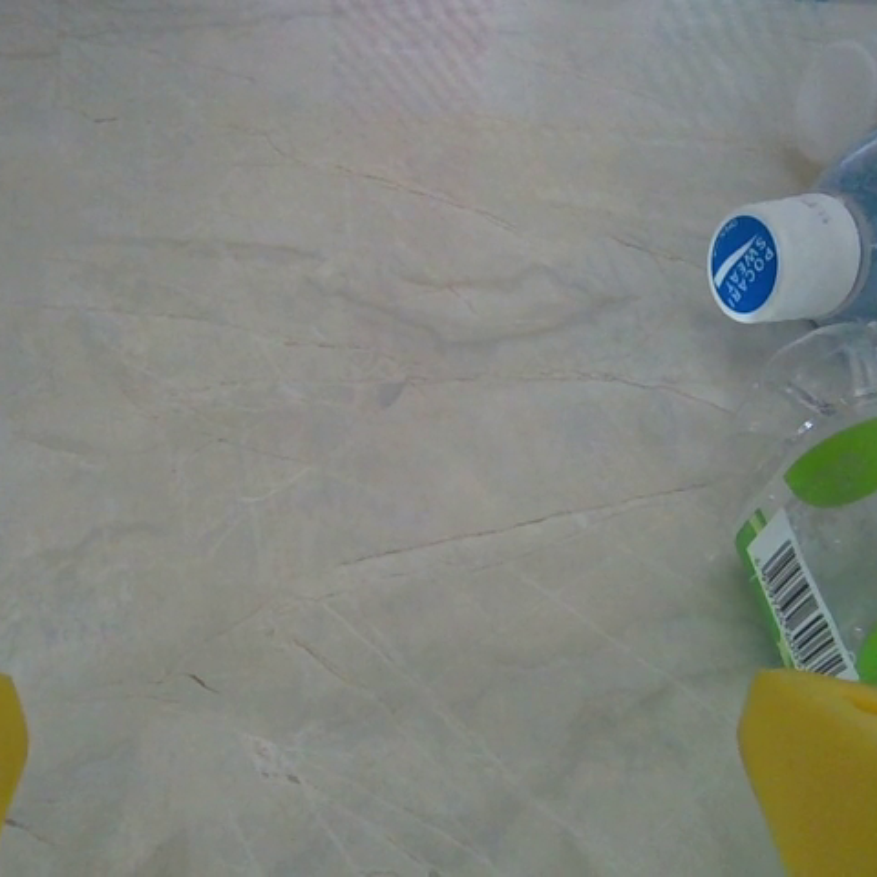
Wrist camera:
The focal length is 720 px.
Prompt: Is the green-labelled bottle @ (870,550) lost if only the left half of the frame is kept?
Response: yes

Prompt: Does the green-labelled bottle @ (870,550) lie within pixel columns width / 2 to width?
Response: yes

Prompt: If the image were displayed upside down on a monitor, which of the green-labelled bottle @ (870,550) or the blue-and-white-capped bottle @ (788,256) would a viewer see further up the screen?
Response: the green-labelled bottle

